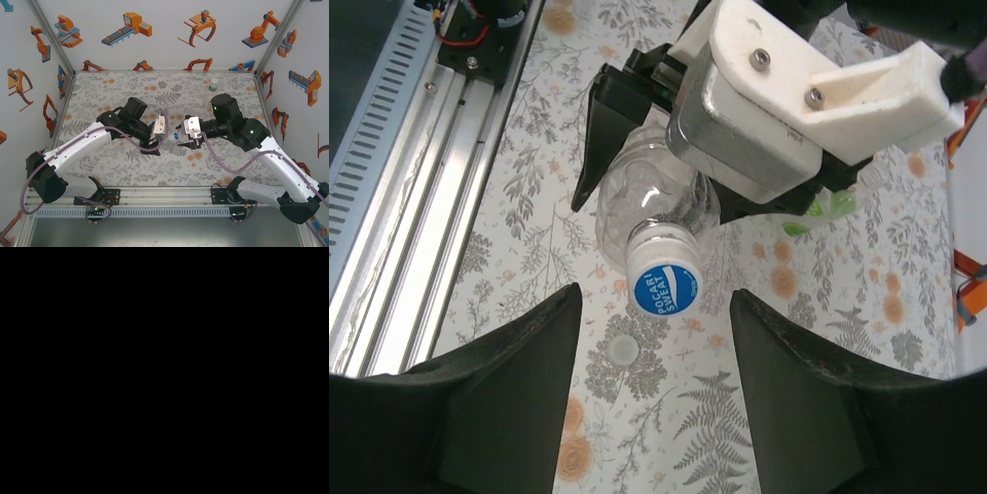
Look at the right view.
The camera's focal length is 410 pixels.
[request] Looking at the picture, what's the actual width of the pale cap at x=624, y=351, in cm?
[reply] roughly 3.5cm
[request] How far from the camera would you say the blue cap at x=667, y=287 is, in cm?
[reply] roughly 15.3cm
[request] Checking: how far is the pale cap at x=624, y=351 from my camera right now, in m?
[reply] roughly 0.436m
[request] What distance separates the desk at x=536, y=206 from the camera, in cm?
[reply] roughly 43.9cm
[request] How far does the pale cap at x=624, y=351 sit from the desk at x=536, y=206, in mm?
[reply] roughly 184mm
